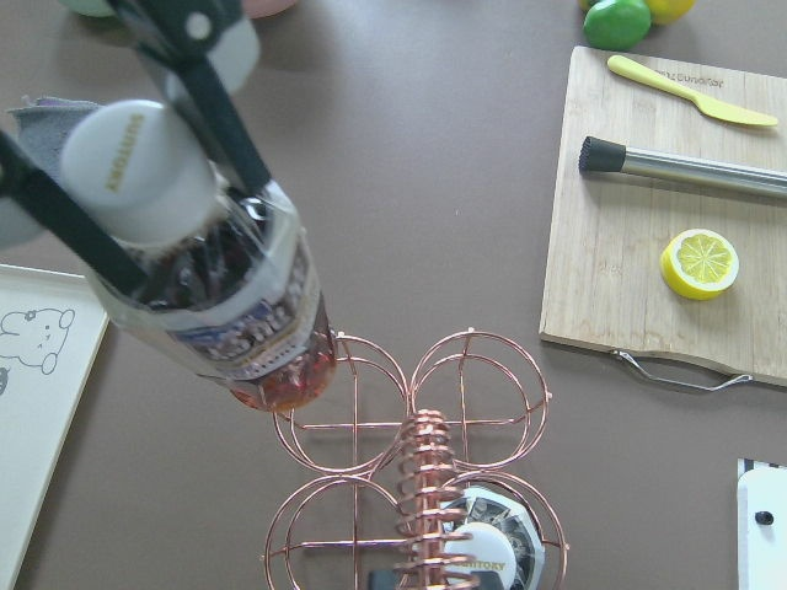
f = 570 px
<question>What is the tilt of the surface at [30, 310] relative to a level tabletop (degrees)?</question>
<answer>~0°</answer>
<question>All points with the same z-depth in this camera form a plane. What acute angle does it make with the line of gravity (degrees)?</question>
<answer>~67°</answer>
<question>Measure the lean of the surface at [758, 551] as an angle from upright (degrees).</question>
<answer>~87°</answer>
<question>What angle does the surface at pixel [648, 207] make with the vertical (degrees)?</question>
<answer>~90°</answer>
